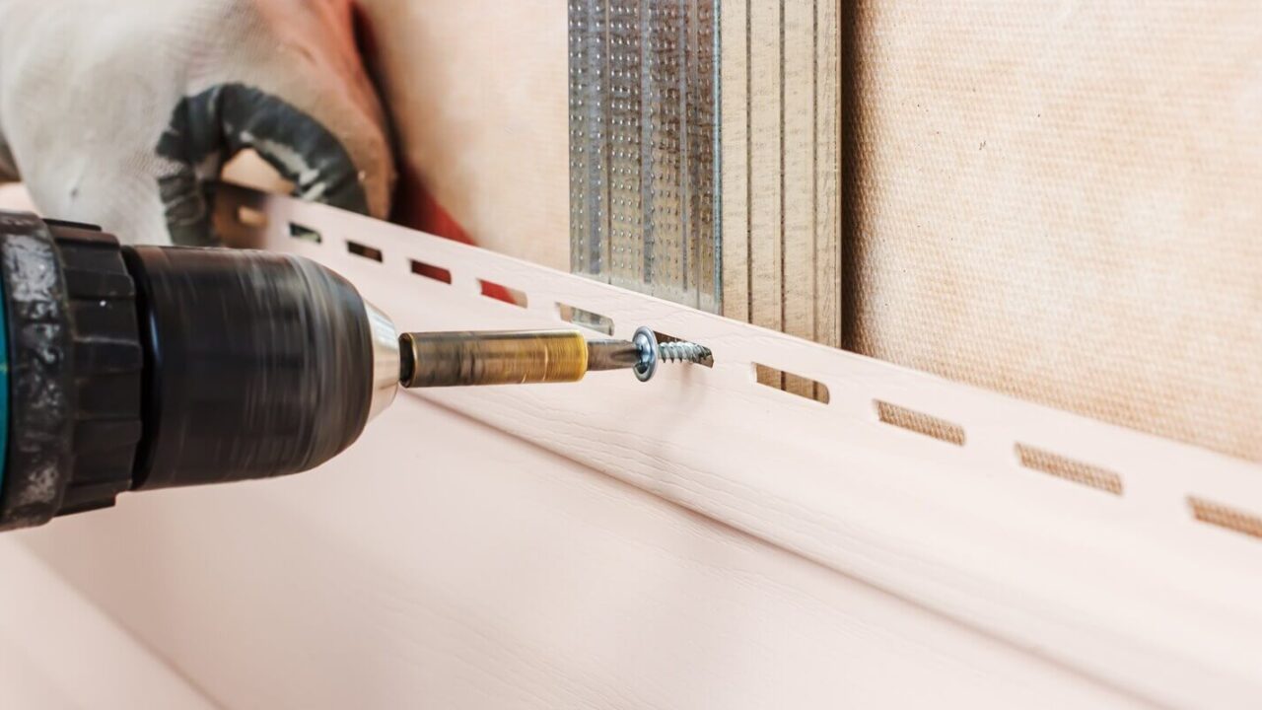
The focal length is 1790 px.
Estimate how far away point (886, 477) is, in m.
0.297
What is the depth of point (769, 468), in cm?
31.4
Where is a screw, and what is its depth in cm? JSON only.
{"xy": [663, 353], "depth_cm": 32.8}
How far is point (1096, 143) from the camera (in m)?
0.283
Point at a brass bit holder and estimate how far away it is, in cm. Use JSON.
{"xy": [530, 358], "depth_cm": 29.4}
